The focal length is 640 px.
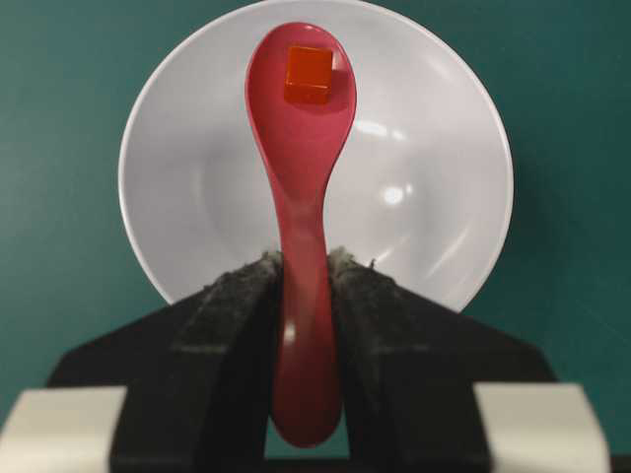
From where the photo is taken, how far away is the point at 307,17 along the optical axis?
0.890 ft

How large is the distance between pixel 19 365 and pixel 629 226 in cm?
29.5

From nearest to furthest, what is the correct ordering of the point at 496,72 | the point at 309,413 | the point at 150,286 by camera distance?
1. the point at 309,413
2. the point at 150,286
3. the point at 496,72

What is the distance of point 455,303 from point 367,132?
105mm

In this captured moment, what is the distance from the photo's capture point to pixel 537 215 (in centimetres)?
31.6

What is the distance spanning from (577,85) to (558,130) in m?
0.029

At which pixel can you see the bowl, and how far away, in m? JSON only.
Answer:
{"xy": [434, 197], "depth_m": 0.288}

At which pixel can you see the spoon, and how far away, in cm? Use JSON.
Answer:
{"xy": [301, 159], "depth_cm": 17.1}

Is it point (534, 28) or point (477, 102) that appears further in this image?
point (534, 28)

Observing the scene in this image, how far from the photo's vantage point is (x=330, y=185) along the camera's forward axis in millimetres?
303

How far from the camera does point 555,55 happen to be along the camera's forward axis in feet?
1.114

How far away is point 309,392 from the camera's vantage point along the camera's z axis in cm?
14.8

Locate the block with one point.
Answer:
(308,74)

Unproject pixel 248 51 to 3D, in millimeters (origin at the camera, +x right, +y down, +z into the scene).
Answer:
(-27, -84, 277)

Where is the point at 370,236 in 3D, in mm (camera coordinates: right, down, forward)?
(27, -4, 296)

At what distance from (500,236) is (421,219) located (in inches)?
2.16

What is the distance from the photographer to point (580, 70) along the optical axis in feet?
1.108

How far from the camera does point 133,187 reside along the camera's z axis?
24.7 centimetres

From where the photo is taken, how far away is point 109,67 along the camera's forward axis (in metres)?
0.325

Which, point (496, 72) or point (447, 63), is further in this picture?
point (496, 72)
